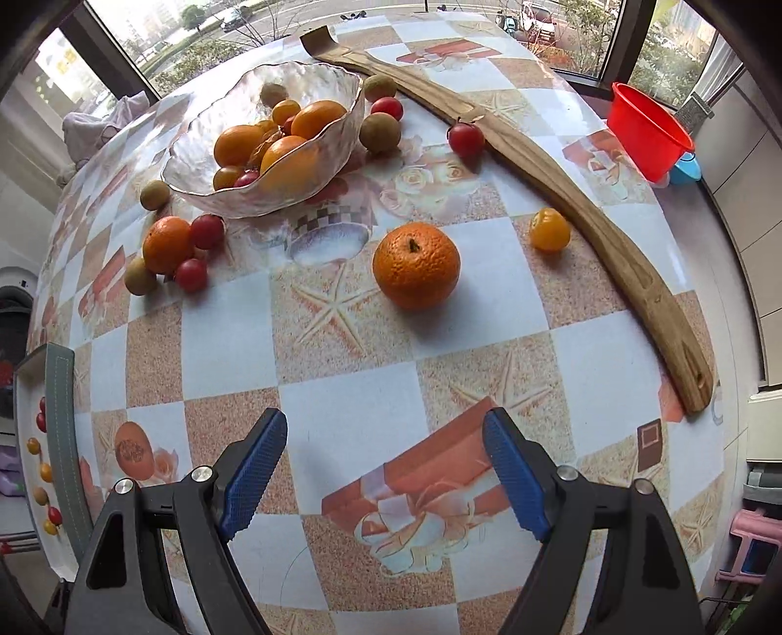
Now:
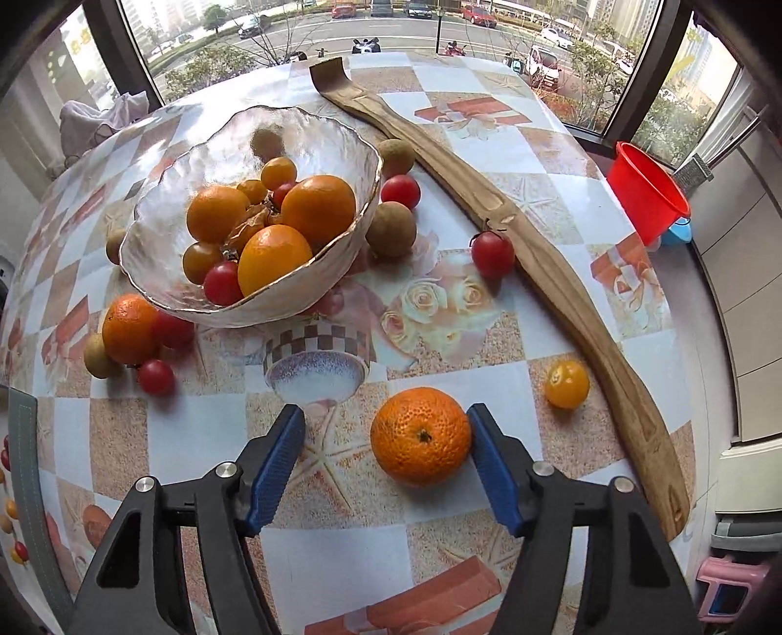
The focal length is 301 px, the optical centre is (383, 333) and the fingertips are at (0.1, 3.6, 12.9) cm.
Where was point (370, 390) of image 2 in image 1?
[374, 246]
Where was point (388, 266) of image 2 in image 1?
[381, 161]
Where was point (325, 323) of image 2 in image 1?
[333, 205]
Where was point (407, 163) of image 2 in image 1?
[390, 90]
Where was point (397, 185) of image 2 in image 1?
[382, 104]
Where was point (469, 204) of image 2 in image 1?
[444, 111]
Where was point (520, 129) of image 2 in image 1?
[491, 60]
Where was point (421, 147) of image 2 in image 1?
[401, 79]
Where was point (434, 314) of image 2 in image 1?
[422, 188]
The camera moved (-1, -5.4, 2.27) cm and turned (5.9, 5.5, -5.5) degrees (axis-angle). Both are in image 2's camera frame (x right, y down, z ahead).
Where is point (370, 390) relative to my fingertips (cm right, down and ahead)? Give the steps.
Same point in image 1: (374, 246)
Lens distortion: small
Without the rotation = (374, 246) rotated by (-5.9, -5.5, 5.5) degrees = (352, 276)
Shift in y = 276 - 390 = -114 px
Pixels from centre = 276 - 333 = -57 px
Depth = (focal length * move down - pixels from centre * move ahead) / shift = (301 * (-5.4) - (-57) * 2.27) / (-114) = (-1625.4 - (-129.39)) / (-114) = -1496.01 / (-114) = 13.1 cm
Right of the camera = (x - centre x) * depth / focal length = (370 - 383) * 13.1 / 301 = -0.6 cm
Down from the camera = (y - centre y) * depth / focal length = (390 - 333) * 13.1 / 301 = 2.5 cm
From the fingertips = (right, down, depth) - fingertips = (-0.6, 2.5, 13.1) - (0.1, 3.6, 12.9) = (-0.7, -1.1, 0.2) cm
Between the fingers? maybe
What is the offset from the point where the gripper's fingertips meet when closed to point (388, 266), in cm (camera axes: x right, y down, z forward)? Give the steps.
Same point in image 1: (381, 161)
Lens distortion: too large to triangulate
Depth ~ 14.7 cm
Right of the camera = (x - centre x) * depth / focal length = (388 - 383) * 14.7 / 301 = 0.2 cm
Down from the camera = (y - centre y) * depth / focal length = (266 - 333) * 14.7 / 301 = -3.3 cm
From the fingertips = (right, down, depth) - fingertips = (0.2, -3.3, 14.7) - (0.1, 3.6, 12.9) = (0.1, -6.9, 1.8) cm
Between the fingers? no
